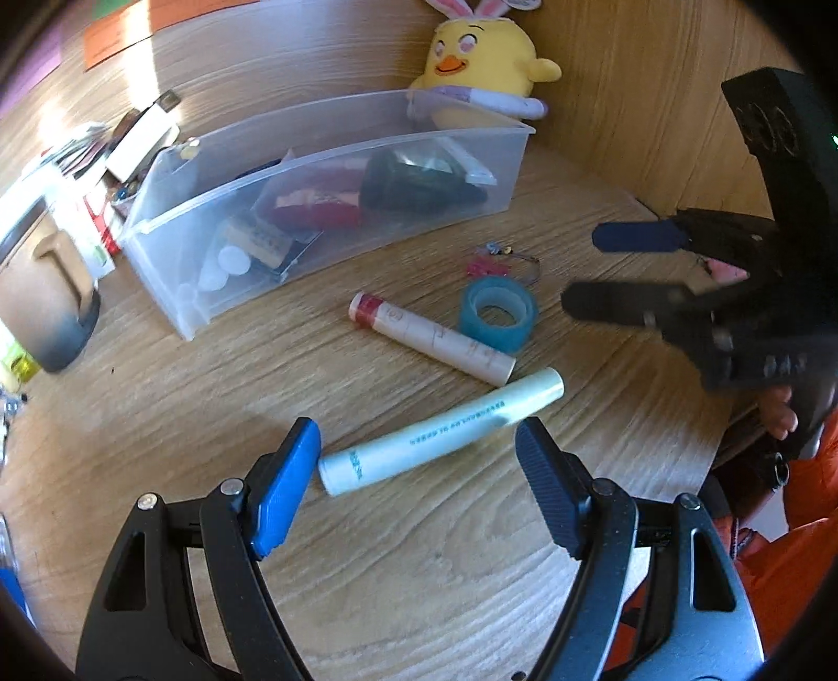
Question: Teleop here, how wide is the pale cream tube @ column 464, row 353 so I can set the jaws? (Unit: millimeters)
Answer: 15

Question: Need the pale cream tube @ column 464, row 353's length. (Unit: millimeters)
Answer: 83

